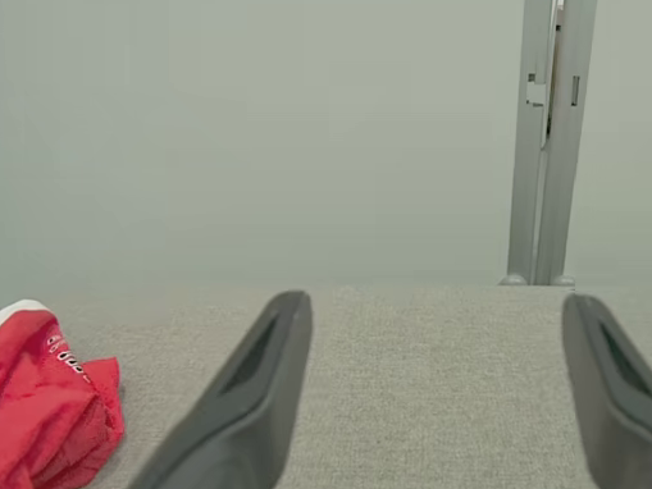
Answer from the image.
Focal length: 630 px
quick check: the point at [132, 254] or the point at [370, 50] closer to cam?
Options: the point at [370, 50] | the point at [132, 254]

the point at [370, 50]

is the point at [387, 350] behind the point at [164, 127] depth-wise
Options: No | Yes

No

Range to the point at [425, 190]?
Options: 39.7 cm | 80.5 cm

80.5 cm

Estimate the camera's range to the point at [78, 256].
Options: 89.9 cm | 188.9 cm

89.9 cm

